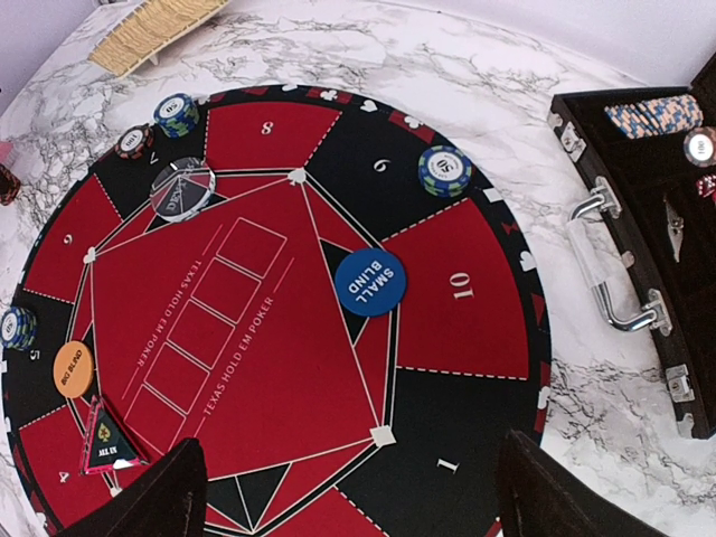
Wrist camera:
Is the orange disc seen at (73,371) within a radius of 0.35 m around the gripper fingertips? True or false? true
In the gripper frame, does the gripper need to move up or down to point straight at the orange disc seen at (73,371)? In the tool frame, the vertical direction toward the orange disc seen at (73,371) is down.
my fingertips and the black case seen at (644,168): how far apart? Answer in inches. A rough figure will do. The fingertips are 13 in from the black case seen at (644,168).
